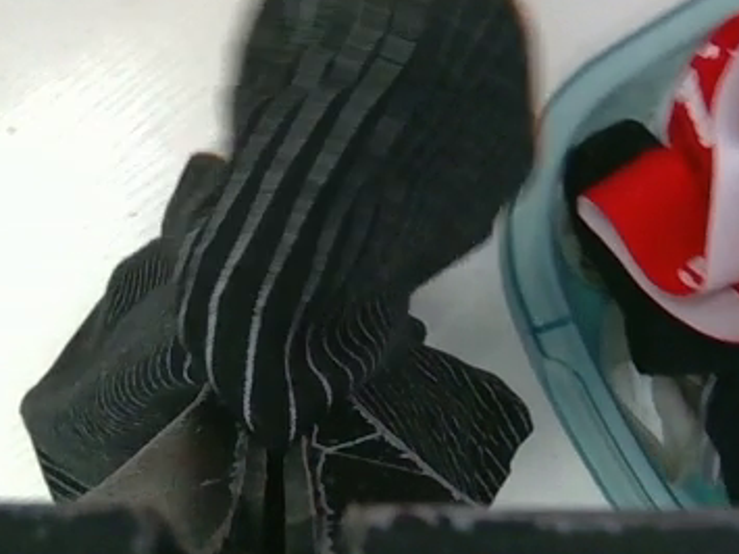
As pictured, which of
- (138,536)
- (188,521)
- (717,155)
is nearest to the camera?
(138,536)

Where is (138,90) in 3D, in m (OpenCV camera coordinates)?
(-0.106, -0.085, 0.401)

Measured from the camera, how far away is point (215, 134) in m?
0.40

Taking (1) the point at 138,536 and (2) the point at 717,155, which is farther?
(2) the point at 717,155

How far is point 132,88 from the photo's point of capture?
0.40 metres

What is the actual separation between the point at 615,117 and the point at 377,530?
1.078 ft

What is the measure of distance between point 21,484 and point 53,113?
16.7 cm

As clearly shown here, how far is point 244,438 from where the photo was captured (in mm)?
95

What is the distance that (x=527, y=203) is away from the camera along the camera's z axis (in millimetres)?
327

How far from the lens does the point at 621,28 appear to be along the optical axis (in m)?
0.41

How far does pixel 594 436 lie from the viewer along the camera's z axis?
324 millimetres

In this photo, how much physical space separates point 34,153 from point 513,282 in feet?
0.73

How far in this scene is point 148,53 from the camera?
0.40 m

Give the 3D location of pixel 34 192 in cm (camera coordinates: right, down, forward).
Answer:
(-15.3, -3.8, 39.6)

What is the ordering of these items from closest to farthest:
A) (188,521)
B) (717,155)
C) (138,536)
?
1. (138,536)
2. (188,521)
3. (717,155)

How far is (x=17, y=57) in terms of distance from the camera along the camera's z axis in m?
0.40

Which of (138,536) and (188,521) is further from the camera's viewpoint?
(188,521)

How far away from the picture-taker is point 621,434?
0.32 metres

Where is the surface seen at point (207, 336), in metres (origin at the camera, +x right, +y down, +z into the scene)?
(-0.019, 0.007, 0.105)

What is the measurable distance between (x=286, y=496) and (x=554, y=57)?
36.3 centimetres

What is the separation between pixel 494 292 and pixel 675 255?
0.09 metres

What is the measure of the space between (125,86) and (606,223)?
219 millimetres
